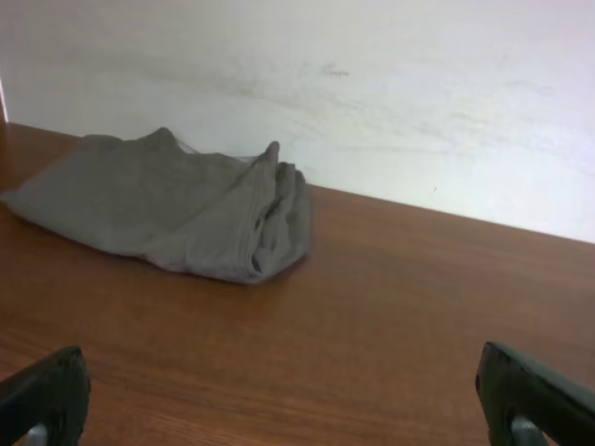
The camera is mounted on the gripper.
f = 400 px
Pixel 56,192 lies at roughly 41.7 cm from the camera.
Measured from the camera, pixel 279,395 is 29.2 cm away.
Pixel 553,63 sits 51.6 cm from the camera.
Measured from the camera, pixel 155,237 is 39.5 cm away.
Pixel 428,67 has a depth from the camera of 53.8 cm.
The photo places pixel 315,96 at a depth of 57.7 cm.
The range from the camera to pixel 243,115 is 60.5 cm.
